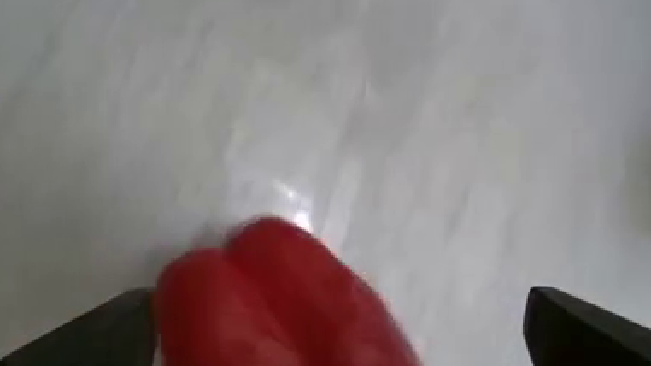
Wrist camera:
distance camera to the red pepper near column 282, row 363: 12.9 centimeters
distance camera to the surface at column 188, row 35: 18.7 centimeters
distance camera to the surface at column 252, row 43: 19.3 centimeters
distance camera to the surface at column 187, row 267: 14.5 centimeters
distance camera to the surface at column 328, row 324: 13.7 centimeters
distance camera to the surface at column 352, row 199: 19.6 centimeters
